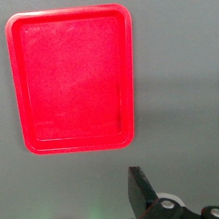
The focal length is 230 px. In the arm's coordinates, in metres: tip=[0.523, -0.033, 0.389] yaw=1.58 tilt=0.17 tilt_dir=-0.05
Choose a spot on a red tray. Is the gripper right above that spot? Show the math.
Red tray: at (70, 80)
Spot straight below the gripper: (72, 77)
Gap right in the image: about -0.003 m
Gap up in the image: about -0.009 m
Image right, in the arm's axes = (cos(yaw), sin(yaw)) = (cos(1.58), sin(1.58)) = (-0.009, 1.000)
Image up, in the arm's axes = (-sin(yaw), cos(yaw)) = (-1.000, -0.009)
Move = gap right * image right + gap up * image up = -0.003 * (-0.009, 1.000) + (-0.009) * (-1.000, -0.009) = (0.009, -0.003) m
Goal = tip + move = (0.523, -0.033) + (0.009, -0.003) = (0.532, -0.036) m
Distance to move = sqrt(0.009^2 + (-0.003)^2) = 0.009 m
Lined up (within 0.02 m)? 0.009 < 0.02, so yes
